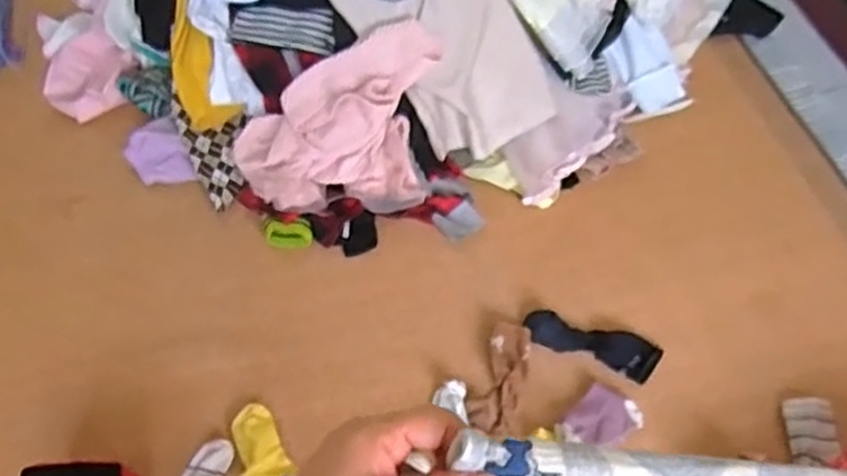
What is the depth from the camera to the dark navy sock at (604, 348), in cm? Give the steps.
Edge pixels: (524, 316), (656, 367)
True size parallel to the image plane ≈ 19.3 cm
Size in the image = √((656 − 524)² + (367 − 316)²) = 142 px
Focal length ≈ 750 px
Distance = focal length × true size ÷ size in the image = 750 × 19.3 ÷ 142 = 101.9 cm
